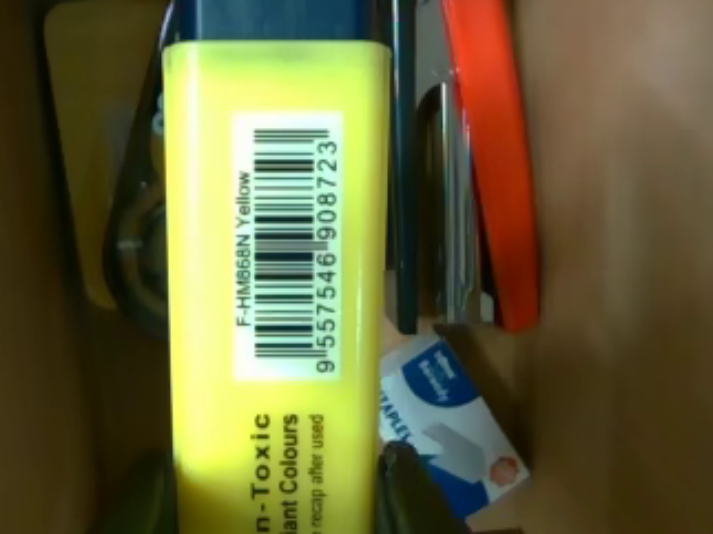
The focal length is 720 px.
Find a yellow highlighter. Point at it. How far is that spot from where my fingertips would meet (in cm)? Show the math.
Where the fingertips would meet: at (264, 504), depth ~ 9.5 cm
Yellow highlighter: at (280, 58), depth ~ 7.3 cm
Forward = object depth - fingertip depth = 7.3 - 9.5 = -2.2 cm
Right of the fingertips ~ 0.2 cm
Down from the fingertips ~ -5.3 cm
Straight-line distance = sqrt(forward**2 + right**2 + down**2) = sqrt((-2.2)**2 + 0.2**2 + (-5.3)**2) = 5.7 cm
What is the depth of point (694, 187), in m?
0.136
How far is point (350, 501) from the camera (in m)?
0.080
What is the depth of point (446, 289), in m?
0.197
